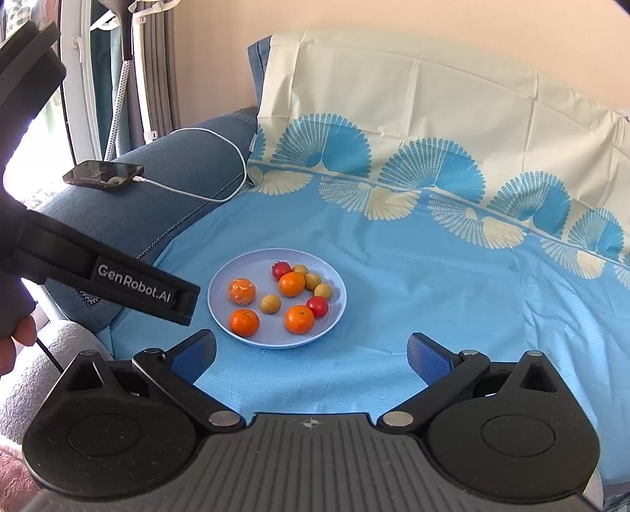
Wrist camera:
Suppose a drawer is sized exactly for the pale blue plate at (254, 265). Could the small orange fruit at (298, 317) go in it?

yes

Would making a life-size cutout of the small orange fruit at (298, 317) as large as the pale blue plate at (254, 265) really is require scaling it down?

no

